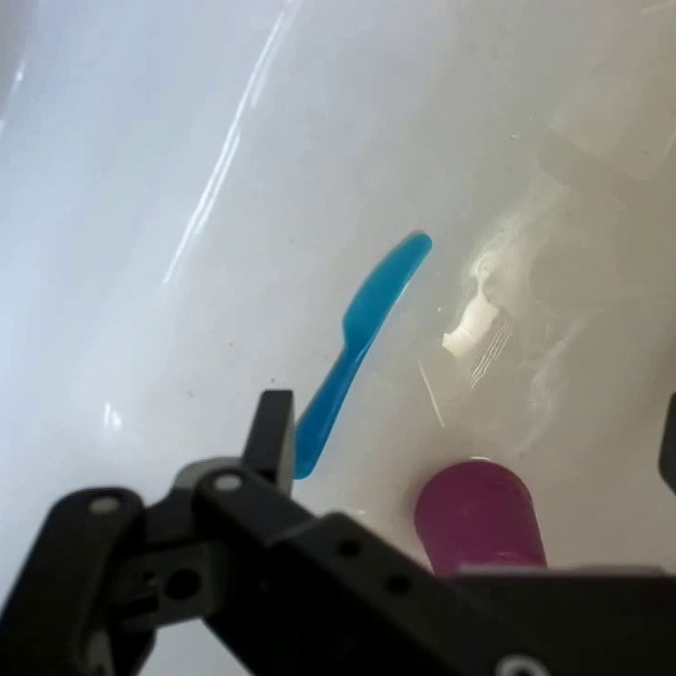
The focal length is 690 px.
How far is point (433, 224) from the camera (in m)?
0.39
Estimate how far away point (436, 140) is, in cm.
38.1
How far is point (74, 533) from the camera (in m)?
0.10
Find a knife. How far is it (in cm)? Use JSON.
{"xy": [360, 339], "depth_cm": 40.8}
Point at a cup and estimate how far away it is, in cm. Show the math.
Location: (476, 517)
Opposite edges: (416, 532), (534, 507)
Apparent size = √((534 - 416)² + (532 - 507)²) = 121 px
Physical size ≈ 7.1 cm
Distance from the camera = focal length · physical size / apparent size = 690 · 7.1 / 121 = 40.5 cm
